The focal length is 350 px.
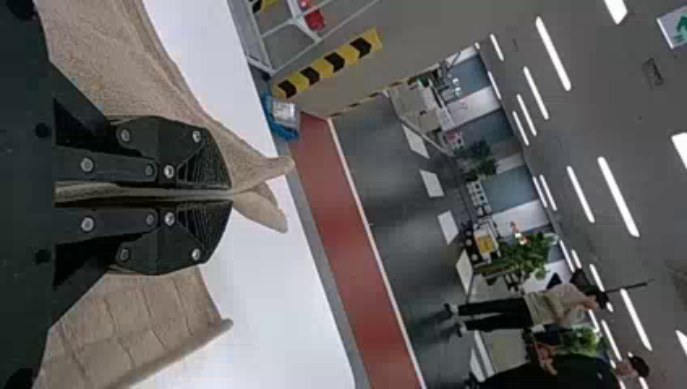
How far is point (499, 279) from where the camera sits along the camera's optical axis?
29.149 ft

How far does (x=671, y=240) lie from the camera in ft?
13.84

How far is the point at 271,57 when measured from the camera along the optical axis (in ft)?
7.80

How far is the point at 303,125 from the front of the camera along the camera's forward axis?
2.79 m

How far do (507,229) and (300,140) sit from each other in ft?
39.53

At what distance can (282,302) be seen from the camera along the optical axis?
438mm

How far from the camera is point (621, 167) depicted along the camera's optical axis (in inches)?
188.45

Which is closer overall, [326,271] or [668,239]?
[326,271]

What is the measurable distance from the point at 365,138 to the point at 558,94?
4.14 metres

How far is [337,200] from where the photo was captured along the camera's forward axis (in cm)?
287.3

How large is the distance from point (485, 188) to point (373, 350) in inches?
456.73

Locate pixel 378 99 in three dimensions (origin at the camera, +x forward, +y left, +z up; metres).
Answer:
(5.763, -0.483, 1.529)

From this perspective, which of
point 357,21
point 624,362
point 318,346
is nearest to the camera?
point 318,346

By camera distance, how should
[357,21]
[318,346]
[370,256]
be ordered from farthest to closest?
[370,256], [357,21], [318,346]

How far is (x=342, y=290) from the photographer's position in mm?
2384

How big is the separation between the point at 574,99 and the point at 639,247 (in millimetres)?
2481

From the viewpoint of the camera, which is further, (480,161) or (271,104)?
(480,161)

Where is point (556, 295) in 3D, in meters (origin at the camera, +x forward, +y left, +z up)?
(4.433, -2.638, -1.306)

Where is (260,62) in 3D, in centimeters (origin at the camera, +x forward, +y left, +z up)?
(223.4, 56.5, 83.2)

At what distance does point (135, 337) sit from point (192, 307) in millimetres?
55

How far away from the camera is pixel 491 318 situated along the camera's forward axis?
4.74 metres

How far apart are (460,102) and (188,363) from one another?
13.08m

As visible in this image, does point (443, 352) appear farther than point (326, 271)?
Yes
